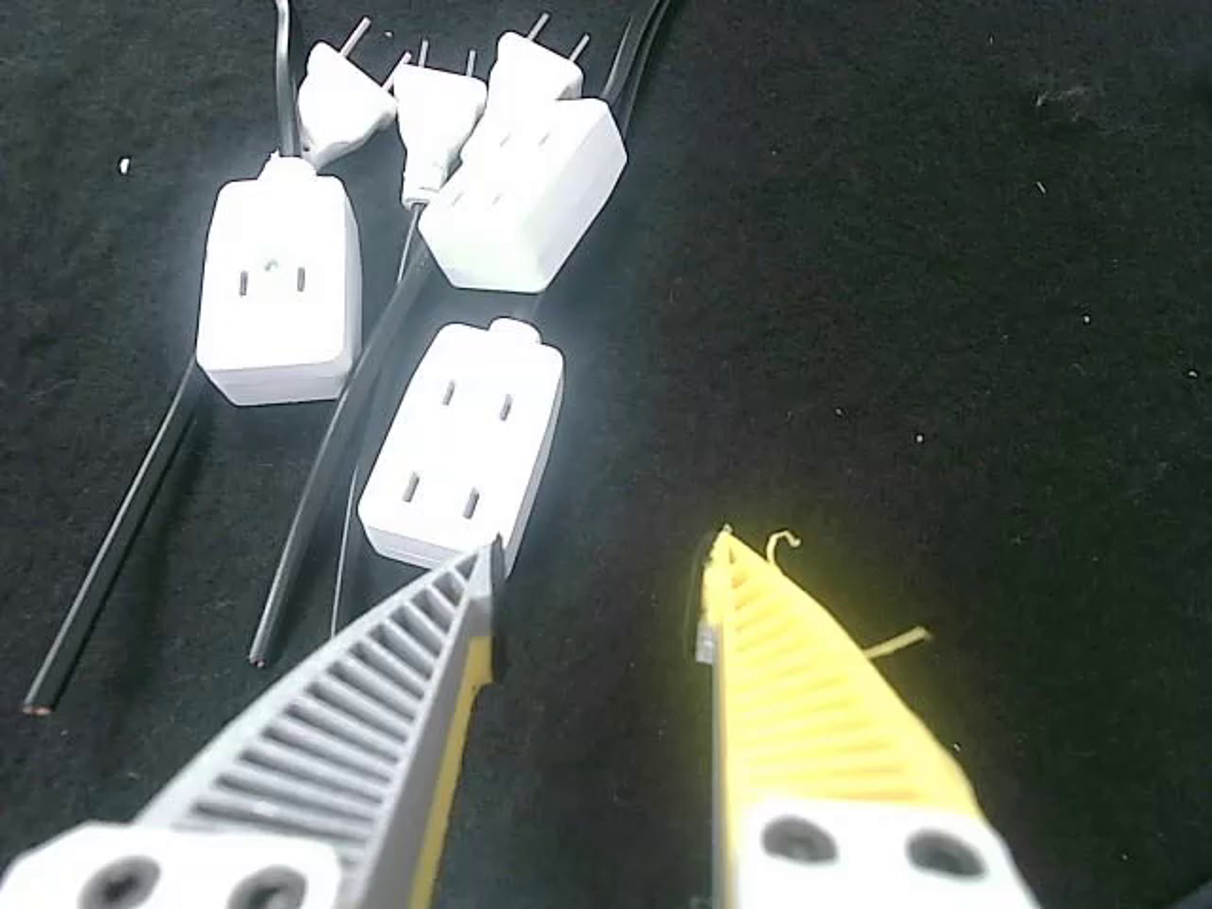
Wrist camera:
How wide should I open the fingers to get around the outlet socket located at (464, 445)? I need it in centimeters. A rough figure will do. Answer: 3 centimeters
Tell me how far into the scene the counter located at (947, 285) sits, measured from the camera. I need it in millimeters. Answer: 217 millimeters
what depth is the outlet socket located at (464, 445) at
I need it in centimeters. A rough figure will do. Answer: 16 centimeters
